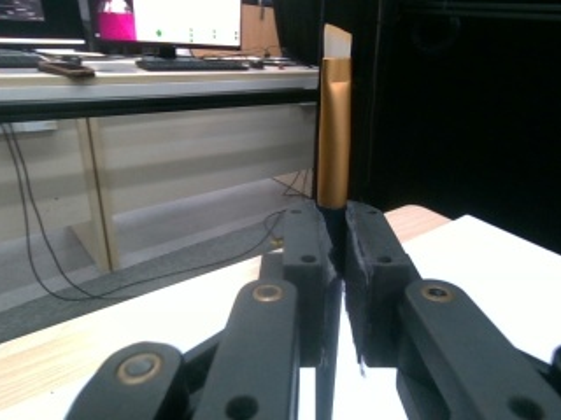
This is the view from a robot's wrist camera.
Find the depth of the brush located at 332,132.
about 0.10m

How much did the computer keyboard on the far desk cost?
Can't tell from a photo.

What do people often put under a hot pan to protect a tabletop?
A trivet.

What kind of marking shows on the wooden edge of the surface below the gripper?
The pale wooden edge shows a light wood grain.

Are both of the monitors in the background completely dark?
No, at least one of them is lit up with a bright screen.

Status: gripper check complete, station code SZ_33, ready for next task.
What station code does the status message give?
The station code is SZ_33.

